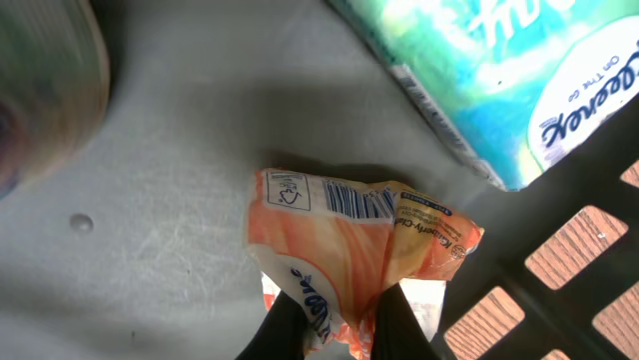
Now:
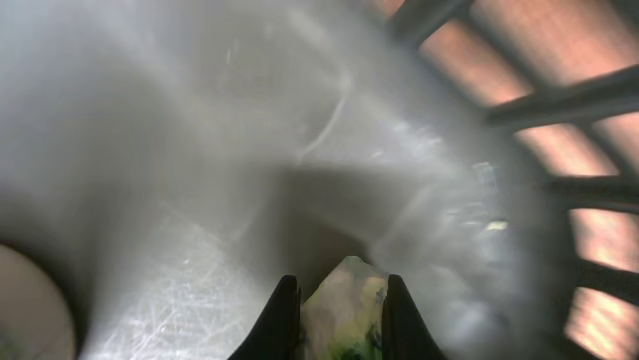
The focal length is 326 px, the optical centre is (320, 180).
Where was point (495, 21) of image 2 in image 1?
out of view
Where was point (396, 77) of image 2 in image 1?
out of view
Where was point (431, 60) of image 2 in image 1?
out of view
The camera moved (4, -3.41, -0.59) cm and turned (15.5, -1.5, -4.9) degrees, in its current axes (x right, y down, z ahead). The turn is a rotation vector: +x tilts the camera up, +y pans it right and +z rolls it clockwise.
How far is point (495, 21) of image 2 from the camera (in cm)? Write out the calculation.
Same point in image 1: out of view, so can't triangulate
Depth by eye ~ 12.4 cm
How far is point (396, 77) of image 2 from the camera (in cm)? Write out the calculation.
Same point in image 1: out of view, so can't triangulate
Depth by eye ~ 12.0 cm
